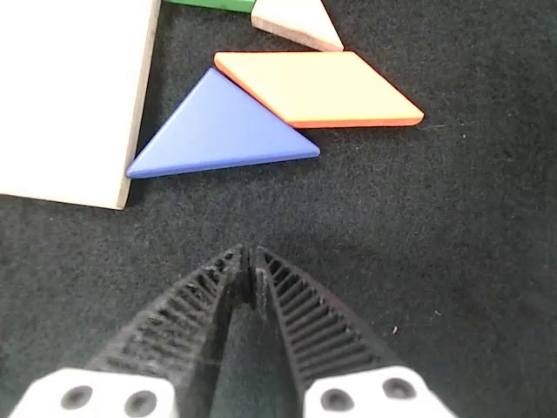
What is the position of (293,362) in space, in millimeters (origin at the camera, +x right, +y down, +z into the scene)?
(4, 33, 83)

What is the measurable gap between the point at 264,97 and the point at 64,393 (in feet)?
0.334

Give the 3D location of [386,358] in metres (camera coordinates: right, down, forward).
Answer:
(0.024, 0.032, 0.083)

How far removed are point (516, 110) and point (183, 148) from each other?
0.403 feet

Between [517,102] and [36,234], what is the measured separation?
0.181 m

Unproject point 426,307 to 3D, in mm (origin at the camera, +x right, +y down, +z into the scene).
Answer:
(54, 37, 141)

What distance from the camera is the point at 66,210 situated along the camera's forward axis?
5.53 inches

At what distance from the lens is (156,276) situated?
13.9 cm

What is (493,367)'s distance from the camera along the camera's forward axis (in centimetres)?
14.0

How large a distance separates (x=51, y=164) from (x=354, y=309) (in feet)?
0.385

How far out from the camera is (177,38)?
14.7 cm

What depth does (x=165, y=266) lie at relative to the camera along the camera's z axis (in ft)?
0.457

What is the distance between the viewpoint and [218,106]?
0.137 meters

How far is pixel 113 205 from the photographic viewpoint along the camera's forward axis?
13.7cm

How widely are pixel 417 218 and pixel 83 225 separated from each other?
119 mm

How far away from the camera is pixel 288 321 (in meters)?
0.095

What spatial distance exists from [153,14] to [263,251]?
3.78 inches

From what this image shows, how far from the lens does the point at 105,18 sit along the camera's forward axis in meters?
0.144
